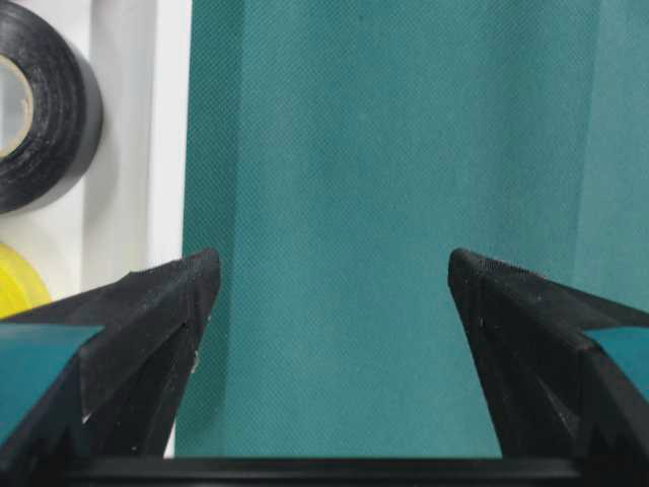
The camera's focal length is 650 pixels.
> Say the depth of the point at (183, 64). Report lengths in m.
0.19 metres from the camera.
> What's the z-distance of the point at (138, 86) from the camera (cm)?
About 23 centimetres.
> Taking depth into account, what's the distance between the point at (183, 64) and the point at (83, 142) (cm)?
That's roughly 5 centimetres.
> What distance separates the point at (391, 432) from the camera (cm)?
24 centimetres, roughly.
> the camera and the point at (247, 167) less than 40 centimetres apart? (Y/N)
Y
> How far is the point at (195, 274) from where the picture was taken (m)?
The point at (195, 274) sits about 0.15 metres away.
